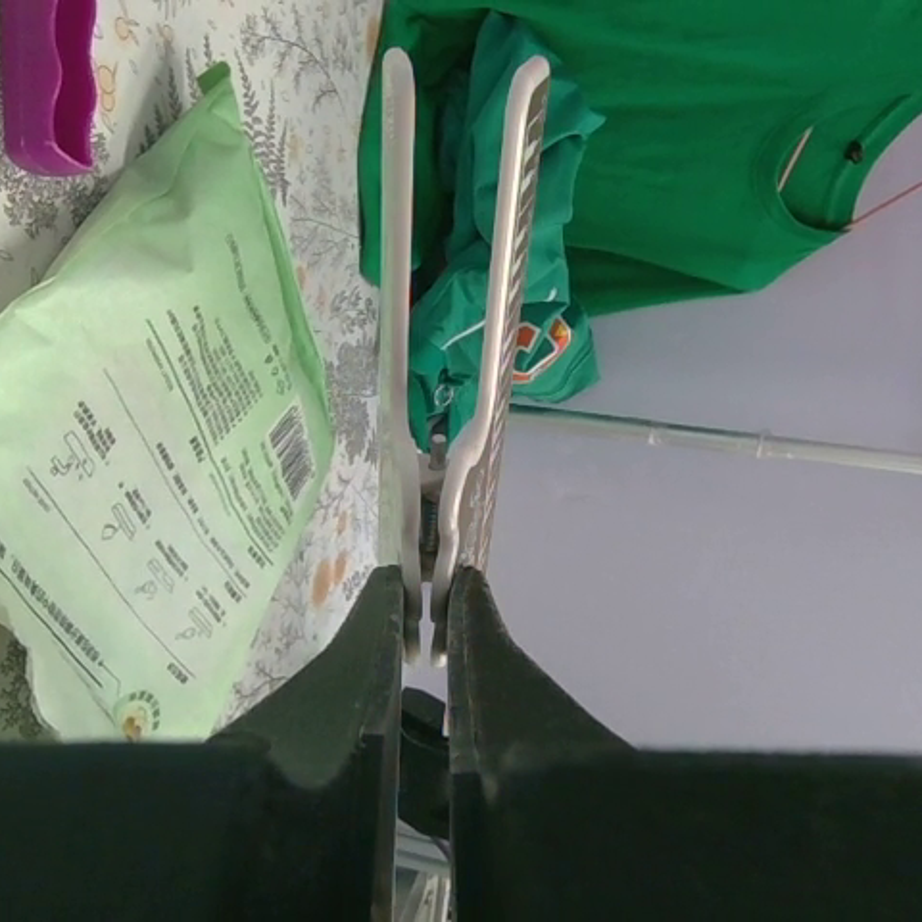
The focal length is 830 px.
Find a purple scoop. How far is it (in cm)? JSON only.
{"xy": [48, 81], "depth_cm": 25.4}
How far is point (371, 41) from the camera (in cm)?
59.4
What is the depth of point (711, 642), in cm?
88.0
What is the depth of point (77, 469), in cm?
31.6
